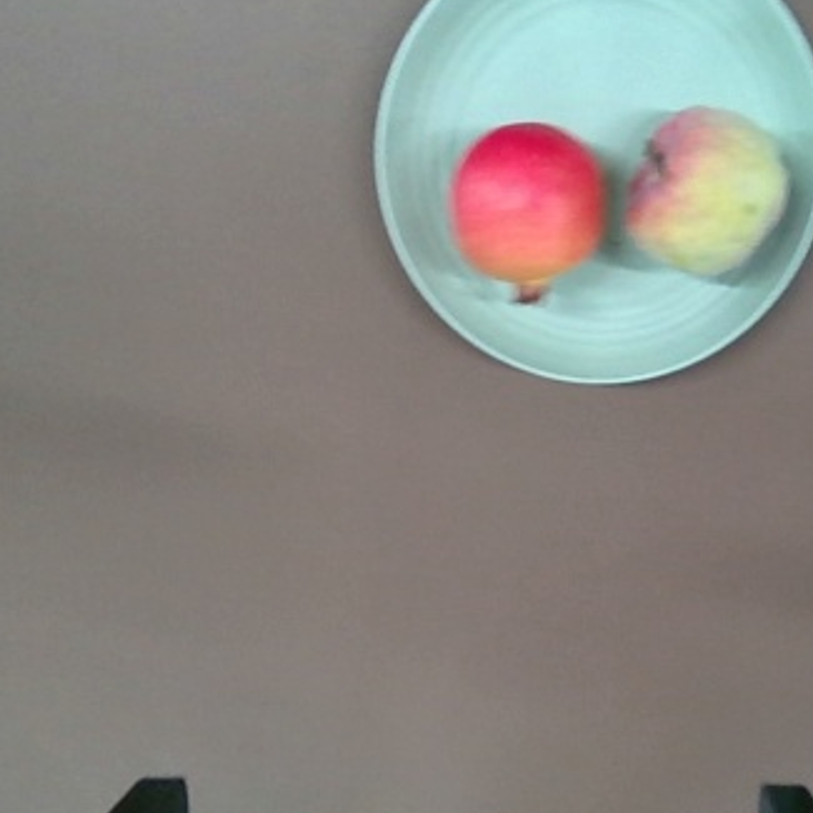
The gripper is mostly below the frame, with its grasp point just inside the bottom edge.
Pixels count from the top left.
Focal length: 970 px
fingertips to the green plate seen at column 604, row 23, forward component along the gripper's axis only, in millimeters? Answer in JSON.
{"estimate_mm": 350}

